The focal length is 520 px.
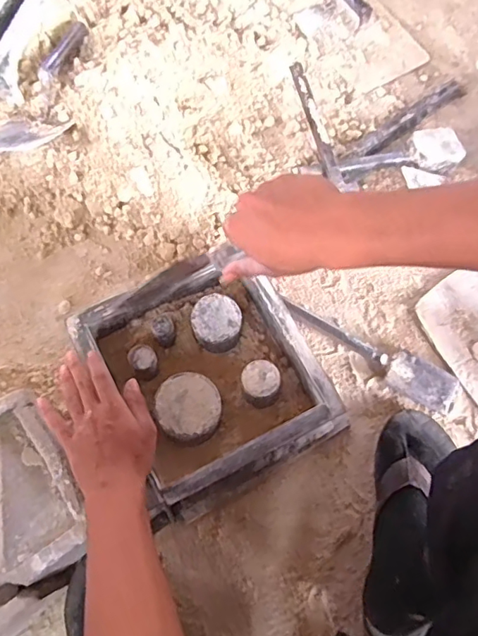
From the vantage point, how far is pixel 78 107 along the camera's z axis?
0.774 m

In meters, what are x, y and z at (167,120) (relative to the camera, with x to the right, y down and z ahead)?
(-0.108, -0.298, 0.787)

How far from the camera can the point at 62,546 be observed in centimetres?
53.8

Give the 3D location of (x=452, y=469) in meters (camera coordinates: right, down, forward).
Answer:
(0.212, 0.151, 0.518)

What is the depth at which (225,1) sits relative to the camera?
0.923 meters

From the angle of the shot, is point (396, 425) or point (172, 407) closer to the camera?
point (172, 407)

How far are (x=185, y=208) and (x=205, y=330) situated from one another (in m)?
0.231

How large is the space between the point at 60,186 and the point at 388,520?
2.135ft

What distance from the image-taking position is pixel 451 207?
33.3 centimetres

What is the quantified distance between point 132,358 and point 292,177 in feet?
0.931

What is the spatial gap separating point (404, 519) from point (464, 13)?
88.2cm

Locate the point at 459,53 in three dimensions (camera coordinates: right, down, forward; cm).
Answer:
(38.8, -46.6, 93.4)

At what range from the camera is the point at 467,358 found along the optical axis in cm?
72.1

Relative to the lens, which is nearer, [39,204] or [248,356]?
[248,356]

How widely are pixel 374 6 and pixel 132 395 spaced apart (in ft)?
2.716

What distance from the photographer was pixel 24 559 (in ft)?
1.772

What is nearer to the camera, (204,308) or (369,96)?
(204,308)

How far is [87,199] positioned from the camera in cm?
77.5

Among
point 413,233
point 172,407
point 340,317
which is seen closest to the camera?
point 413,233

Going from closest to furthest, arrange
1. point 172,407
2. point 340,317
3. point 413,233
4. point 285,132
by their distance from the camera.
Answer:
point 413,233 < point 172,407 < point 340,317 < point 285,132

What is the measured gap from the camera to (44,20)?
0.800 m

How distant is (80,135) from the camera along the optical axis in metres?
0.776

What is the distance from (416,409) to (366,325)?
0.431 ft
